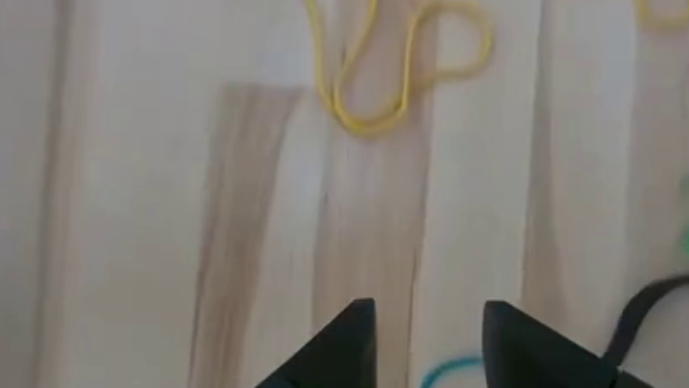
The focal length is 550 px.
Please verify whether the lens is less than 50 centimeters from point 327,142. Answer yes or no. Yes
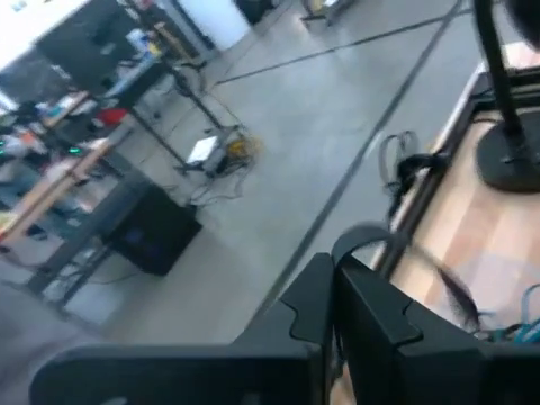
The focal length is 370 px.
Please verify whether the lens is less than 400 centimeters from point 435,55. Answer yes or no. Yes
